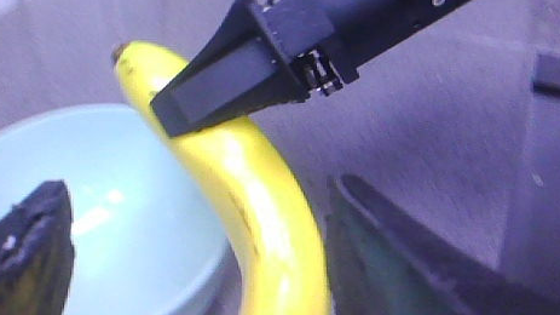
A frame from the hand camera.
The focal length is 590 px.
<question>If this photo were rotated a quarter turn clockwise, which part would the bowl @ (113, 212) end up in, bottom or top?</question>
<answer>top</answer>
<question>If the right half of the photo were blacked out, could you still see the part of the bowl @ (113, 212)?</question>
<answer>yes</answer>
